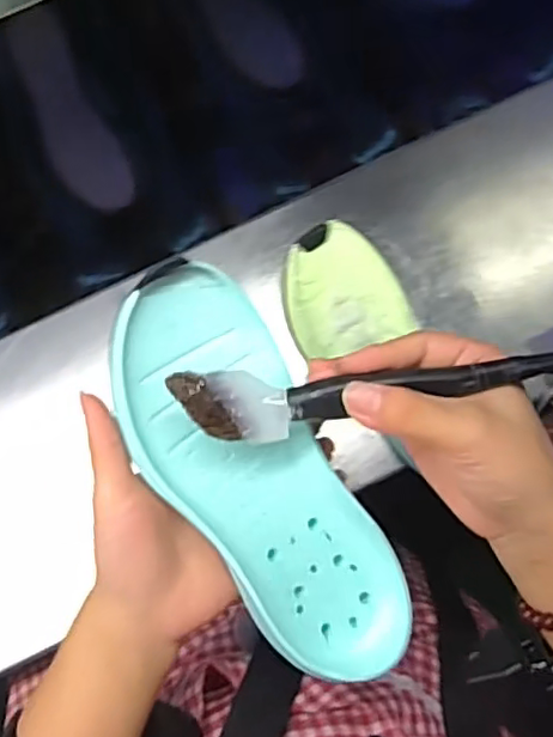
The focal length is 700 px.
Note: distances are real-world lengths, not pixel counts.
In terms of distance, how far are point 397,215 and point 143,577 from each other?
15.18 inches

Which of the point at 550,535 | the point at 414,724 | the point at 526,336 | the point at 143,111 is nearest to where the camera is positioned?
the point at 550,535

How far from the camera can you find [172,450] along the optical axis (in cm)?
33.5

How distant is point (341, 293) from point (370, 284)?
0.024m

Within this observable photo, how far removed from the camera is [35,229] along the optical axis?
0.639 m

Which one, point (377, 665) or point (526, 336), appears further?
point (526, 336)

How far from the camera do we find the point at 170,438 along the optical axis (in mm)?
335

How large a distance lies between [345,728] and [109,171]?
48.6cm

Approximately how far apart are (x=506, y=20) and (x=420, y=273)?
300 mm

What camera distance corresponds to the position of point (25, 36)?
1.930ft

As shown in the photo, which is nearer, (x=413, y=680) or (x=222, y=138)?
(x=413, y=680)

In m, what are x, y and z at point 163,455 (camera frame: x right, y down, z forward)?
(-0.054, 0.041, 0.332)

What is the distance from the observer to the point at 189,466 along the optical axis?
0.336m

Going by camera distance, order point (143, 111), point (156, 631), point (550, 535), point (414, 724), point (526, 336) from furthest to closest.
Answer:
point (143, 111), point (526, 336), point (414, 724), point (156, 631), point (550, 535)

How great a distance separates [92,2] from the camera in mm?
604

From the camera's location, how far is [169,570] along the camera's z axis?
0.338 m

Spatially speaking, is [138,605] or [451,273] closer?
[138,605]

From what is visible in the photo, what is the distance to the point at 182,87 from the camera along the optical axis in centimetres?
65.2

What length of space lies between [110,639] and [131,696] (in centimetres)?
3.3

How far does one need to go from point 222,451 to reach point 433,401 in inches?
4.24

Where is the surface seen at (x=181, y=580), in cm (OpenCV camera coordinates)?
(-4.6, 10.3, 34.1)

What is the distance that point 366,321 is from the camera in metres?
0.555

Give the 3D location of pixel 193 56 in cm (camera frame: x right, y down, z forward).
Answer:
(-7.9, -29.5, 65.0)
